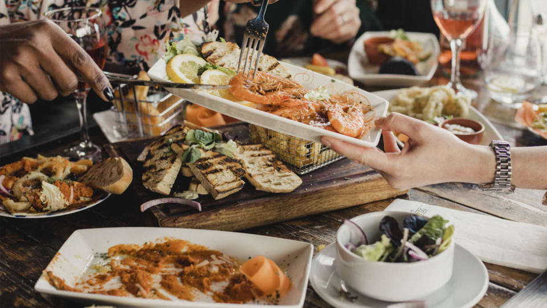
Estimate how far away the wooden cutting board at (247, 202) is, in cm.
119.7
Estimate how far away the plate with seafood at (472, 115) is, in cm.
148.5
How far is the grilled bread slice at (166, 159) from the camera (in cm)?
123.0
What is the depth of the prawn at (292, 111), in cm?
117.8
